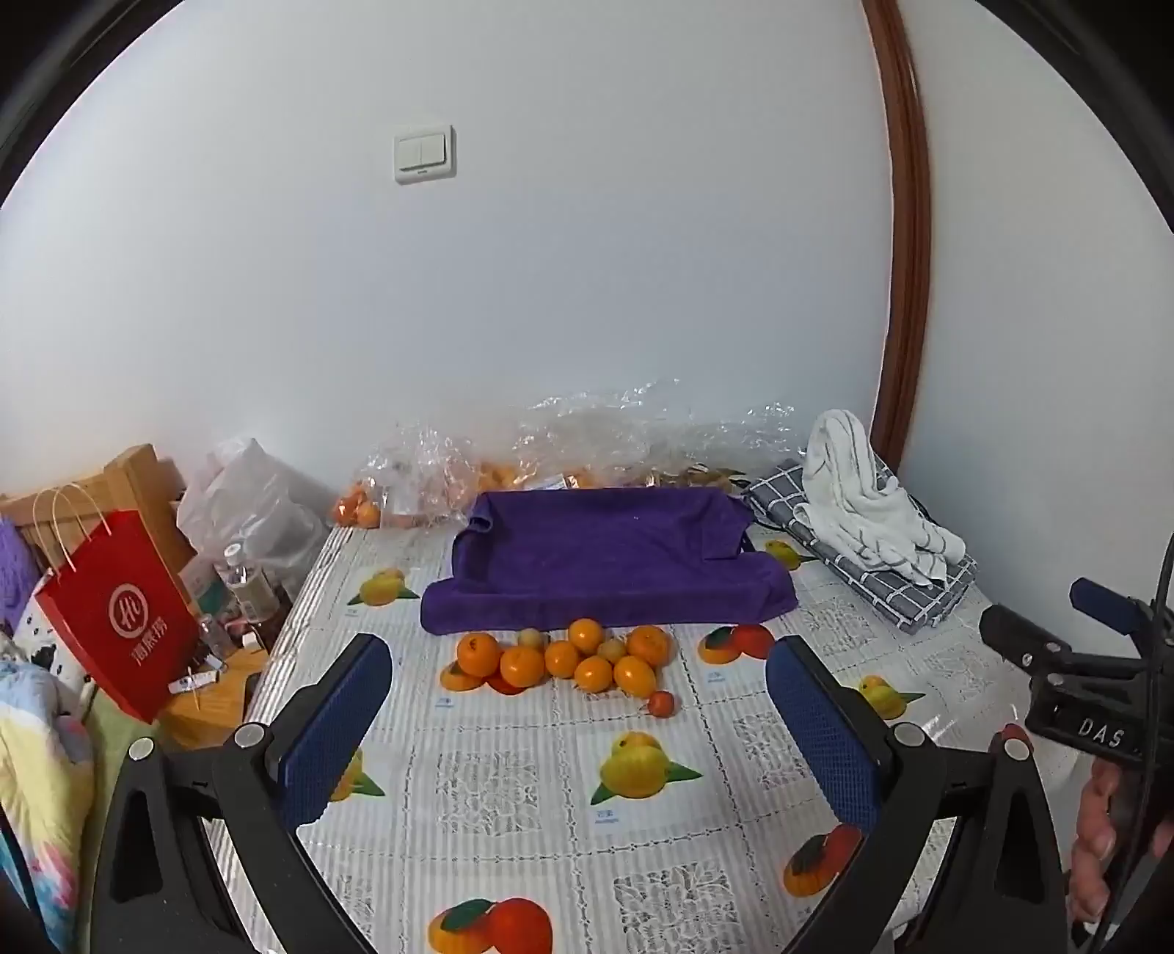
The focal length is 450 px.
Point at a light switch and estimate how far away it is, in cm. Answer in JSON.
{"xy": [422, 150], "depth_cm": 45.3}
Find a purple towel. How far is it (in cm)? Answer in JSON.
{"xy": [637, 555], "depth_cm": 53.2}
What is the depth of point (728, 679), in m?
0.379
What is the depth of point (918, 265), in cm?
53.1
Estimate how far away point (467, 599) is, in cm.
42.5
